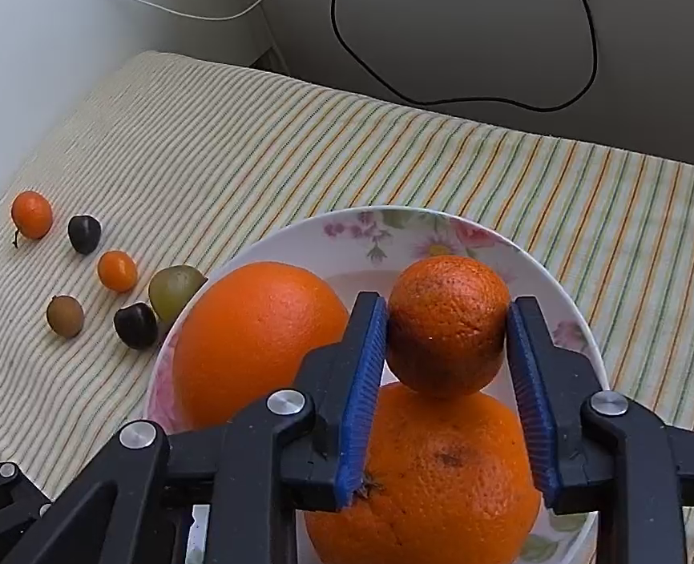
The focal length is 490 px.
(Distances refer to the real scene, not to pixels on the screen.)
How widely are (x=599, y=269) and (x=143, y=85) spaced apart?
0.408 m

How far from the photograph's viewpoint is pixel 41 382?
26.2 centimetres

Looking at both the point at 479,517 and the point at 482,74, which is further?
the point at 482,74

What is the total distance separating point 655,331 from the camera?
17.2 centimetres

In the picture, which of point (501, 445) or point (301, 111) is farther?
point (301, 111)

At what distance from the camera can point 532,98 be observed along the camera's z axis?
435mm

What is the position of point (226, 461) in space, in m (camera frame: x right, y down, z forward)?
(-0.019, 0.028, 0.072)

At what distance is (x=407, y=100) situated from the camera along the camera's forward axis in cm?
54.1

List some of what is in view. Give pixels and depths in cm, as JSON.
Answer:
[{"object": "rounder orange", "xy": [425, 495], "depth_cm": 11.3}, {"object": "small mandarin", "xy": [449, 324], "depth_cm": 11.4}]

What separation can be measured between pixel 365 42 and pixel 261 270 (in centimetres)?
41.8

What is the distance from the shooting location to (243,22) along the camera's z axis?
560mm

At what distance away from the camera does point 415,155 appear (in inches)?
10.26

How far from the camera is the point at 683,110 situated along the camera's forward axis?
341 millimetres

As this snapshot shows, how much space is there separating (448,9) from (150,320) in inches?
14.58

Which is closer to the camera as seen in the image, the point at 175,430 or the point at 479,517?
the point at 479,517

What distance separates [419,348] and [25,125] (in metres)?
0.477

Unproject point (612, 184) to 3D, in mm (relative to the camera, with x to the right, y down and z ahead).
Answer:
(128, -44, 211)

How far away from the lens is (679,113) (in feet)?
1.137
